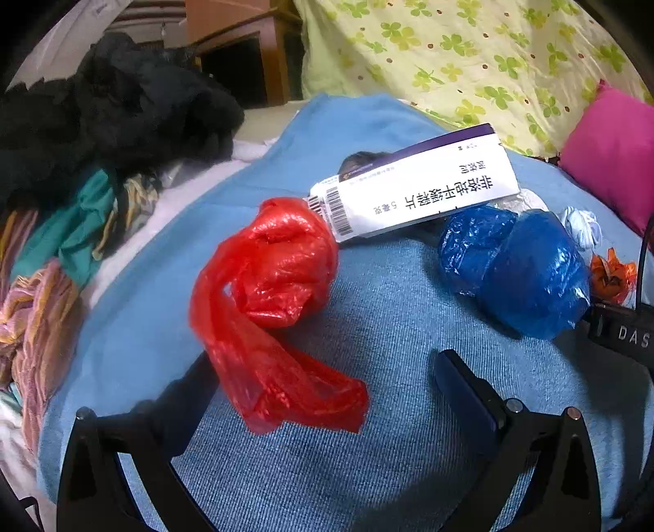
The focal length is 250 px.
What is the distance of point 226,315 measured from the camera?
75 millimetres

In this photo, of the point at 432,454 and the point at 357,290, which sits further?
the point at 357,290

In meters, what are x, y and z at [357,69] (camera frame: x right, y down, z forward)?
(0.109, -0.744, 0.643)

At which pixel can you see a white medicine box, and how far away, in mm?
[413, 184], 124 mm

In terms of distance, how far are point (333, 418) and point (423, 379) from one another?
5.1 centimetres

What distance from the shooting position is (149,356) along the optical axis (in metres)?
0.121

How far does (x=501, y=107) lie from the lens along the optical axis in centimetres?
49.7

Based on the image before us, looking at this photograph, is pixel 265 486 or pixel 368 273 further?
pixel 368 273

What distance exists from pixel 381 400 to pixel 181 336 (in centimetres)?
11.7

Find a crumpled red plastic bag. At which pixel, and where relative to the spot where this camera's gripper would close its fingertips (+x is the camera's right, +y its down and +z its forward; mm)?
(274, 295), offset (-22, -29, -24)

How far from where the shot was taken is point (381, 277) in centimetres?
15.0

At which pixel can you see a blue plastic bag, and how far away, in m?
[519,266], 0.089 m

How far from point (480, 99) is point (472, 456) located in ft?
2.906

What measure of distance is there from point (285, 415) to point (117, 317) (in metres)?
0.174

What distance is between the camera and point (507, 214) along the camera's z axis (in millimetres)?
104

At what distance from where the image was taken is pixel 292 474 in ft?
0.252

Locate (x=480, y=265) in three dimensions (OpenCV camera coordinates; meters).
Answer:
(0.077, -0.008, 0.109)

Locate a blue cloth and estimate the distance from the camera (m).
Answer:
[368, 319], 0.128 m

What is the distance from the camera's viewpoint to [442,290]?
0.138 metres

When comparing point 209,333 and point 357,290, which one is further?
point 357,290

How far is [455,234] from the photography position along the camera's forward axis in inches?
5.01
